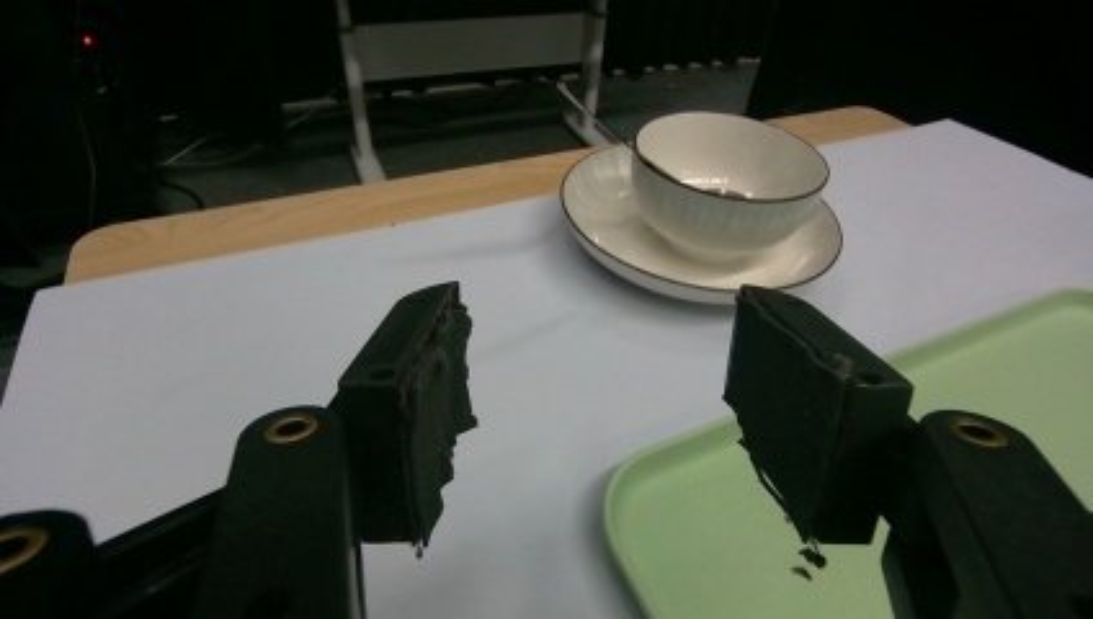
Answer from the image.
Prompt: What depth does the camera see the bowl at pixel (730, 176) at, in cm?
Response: 38.0 centimetres

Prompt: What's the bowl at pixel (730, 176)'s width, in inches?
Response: 4.0 inches

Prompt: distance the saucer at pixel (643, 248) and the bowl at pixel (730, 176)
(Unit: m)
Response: 0.080 metres

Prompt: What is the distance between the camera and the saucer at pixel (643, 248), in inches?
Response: 14.5 inches

